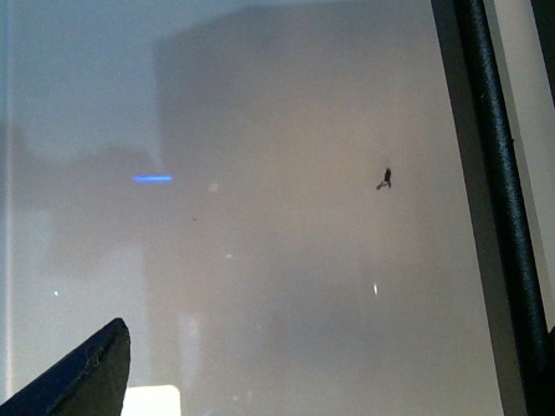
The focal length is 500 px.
**Question:** Compute the depth of the point at (135, 302) in camera coordinates.
**Answer:** roughly 263 millimetres

**Question:** i need the depth for the point at (0, 67)
**Answer:** roughly 293 millimetres

**Question:** Based on this photo, what's the distance between the point at (261, 185) and the point at (159, 378)?
**Answer:** roughly 116 millimetres

